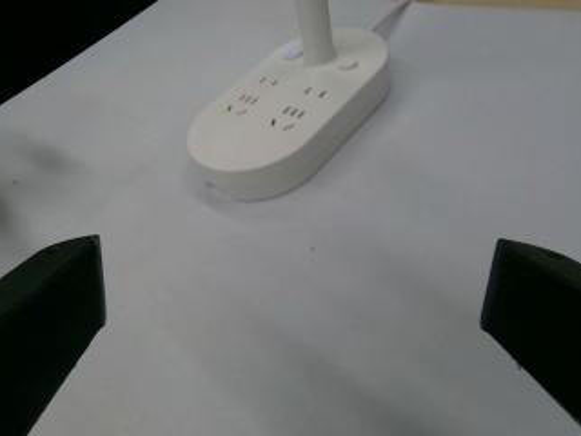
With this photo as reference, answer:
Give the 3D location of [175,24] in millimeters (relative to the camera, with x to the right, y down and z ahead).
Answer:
(-150, -251, 498)

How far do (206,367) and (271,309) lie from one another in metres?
0.04

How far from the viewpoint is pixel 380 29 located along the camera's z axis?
374 millimetres

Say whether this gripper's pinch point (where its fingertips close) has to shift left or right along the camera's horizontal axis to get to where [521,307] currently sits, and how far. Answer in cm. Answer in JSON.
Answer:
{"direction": "right", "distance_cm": 5.0}

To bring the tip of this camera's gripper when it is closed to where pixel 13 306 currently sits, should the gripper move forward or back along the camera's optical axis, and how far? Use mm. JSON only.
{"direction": "back", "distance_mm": 53}

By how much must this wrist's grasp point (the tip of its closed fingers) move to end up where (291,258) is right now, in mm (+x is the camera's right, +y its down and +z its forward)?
(2, 17, 119)

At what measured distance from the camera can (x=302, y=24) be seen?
27.9cm

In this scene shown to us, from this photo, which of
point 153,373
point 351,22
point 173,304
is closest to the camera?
point 153,373

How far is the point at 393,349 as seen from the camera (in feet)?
0.62

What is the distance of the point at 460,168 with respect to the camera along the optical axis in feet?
0.82

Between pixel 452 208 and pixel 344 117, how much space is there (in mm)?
91

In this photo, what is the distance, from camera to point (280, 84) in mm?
295

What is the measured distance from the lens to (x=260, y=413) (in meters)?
0.18

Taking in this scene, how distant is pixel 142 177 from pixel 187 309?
0.14 meters

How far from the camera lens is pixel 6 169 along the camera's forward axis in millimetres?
363

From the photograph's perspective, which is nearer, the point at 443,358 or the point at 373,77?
the point at 443,358

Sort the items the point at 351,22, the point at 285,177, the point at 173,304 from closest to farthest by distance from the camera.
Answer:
1. the point at 173,304
2. the point at 285,177
3. the point at 351,22

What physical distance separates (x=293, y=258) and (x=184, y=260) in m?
0.07

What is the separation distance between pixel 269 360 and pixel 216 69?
0.30m

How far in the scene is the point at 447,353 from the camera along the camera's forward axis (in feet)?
0.60

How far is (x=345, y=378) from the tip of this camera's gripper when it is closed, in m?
0.10

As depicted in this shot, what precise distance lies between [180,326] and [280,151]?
120 millimetres

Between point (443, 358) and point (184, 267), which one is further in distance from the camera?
point (184, 267)

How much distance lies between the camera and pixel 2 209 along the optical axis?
323 millimetres

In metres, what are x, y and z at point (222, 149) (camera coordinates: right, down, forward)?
(-0.046, -0.045, 0.260)

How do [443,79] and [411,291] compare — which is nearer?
[411,291]

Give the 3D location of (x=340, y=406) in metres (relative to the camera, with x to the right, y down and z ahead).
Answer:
(0.022, 0.083, 0.177)
